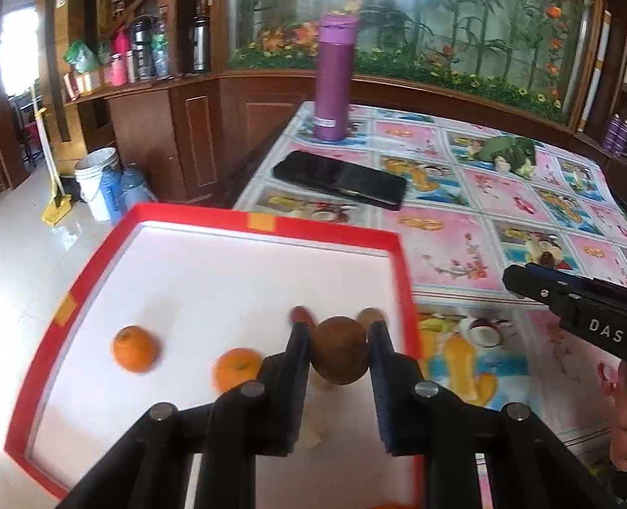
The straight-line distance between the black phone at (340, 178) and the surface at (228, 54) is 1265 mm.
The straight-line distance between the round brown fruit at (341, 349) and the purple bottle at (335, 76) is 456 mm.
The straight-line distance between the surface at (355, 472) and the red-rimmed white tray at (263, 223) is 214 mm.
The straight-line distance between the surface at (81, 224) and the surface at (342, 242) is 1979 mm.
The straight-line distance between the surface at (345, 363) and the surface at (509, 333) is 193 mm.
